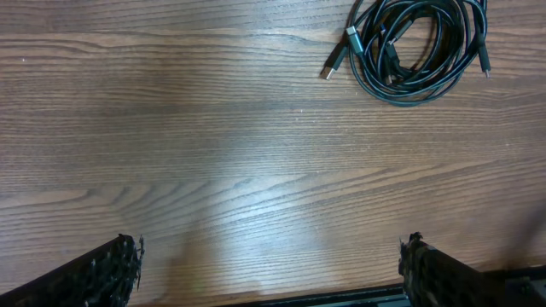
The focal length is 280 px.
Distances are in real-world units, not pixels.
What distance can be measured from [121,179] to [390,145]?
0.319 metres

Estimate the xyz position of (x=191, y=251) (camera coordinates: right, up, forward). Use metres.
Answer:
(-0.107, -0.128, 0.360)

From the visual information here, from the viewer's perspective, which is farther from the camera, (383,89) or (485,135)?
(485,135)

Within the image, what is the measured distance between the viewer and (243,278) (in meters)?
0.388

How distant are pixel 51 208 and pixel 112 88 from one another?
16.2 centimetres

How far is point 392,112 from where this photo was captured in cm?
32.5

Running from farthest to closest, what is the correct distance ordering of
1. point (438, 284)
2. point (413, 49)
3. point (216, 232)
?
point (216, 232) → point (413, 49) → point (438, 284)

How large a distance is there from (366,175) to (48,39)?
0.365m

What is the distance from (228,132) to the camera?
1.011 feet

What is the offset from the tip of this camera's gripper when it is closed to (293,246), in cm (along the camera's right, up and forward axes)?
(2.8, -9.2, 28.4)

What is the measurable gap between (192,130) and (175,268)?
193 millimetres

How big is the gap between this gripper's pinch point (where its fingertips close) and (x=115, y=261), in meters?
0.048

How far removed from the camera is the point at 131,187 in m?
0.316

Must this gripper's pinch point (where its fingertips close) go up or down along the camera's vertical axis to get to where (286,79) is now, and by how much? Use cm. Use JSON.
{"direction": "up", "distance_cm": 11.3}

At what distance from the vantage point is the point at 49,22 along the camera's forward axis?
24.8 cm

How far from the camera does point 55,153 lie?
291mm

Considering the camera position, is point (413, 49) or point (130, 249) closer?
point (130, 249)

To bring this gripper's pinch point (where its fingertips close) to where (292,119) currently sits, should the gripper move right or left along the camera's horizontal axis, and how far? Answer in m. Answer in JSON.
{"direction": "right", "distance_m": 0.022}

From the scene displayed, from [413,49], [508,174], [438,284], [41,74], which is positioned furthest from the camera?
[508,174]

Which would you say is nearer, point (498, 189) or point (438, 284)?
point (438, 284)

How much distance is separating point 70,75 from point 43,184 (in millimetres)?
128

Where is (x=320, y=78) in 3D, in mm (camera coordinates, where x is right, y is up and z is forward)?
(50, 81, 300)

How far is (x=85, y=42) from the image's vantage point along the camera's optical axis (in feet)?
0.845

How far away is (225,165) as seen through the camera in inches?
12.68

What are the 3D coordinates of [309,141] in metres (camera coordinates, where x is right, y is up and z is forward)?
(0.041, 0.014, 0.325)

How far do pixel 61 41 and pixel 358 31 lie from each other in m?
0.287

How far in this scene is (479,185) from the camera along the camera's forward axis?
384 mm
